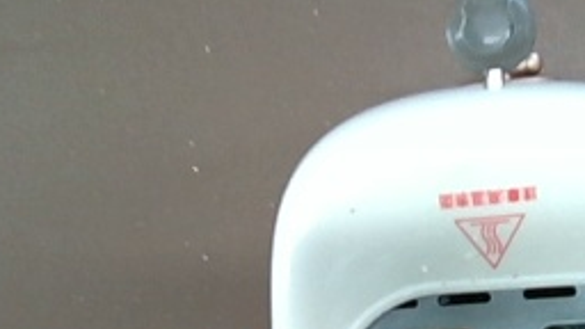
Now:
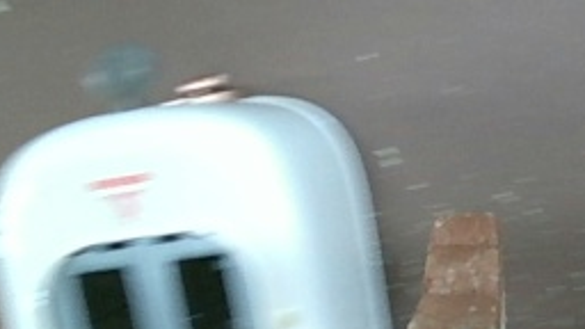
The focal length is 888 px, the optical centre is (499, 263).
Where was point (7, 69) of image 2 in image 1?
[230, 34]
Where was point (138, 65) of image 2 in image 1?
[511, 17]
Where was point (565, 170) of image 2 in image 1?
out of view
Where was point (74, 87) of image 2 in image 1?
[314, 63]
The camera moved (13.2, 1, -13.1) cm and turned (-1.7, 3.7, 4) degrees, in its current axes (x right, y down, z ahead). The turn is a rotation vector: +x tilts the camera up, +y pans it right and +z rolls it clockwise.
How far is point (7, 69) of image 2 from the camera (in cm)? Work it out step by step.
In image 1: (230, 34)
Lens distortion: small
Corrected for the turn = (230, 34) rotated by (1.7, -3.7, -4) degrees = (147, 22)
Disparity in x = 147 - 7 = 140 px
Pixels from centre = 147 - 499 = -352 px
Depth = (focal length * move right - pixels from centre * move ahead) / disparity = (888 * 13.2 - (-352) * (-13.1)) / 140 = (11721.6 - 4611.2) / 140 = 7110.4 / 140 = 50.8 cm
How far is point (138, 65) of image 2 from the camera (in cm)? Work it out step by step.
In image 1: (511, 17)
Lens distortion: small
Corrected for the turn = (511, 17) rotated by (1.7, -3.7, -4) degrees = (435, -10)
Disparity in x = 435 - 138 = 297 px
Pixels from centre = 435 - 499 = -64 px
Depth = (focal length * move right - pixels from centre * move ahead) / disparity = (888 * 13.2 - (-64) * (-13.1)) / 297 = (11721.6 - 838.4) / 297 = 10883.2 / 297 = 36.6 cm
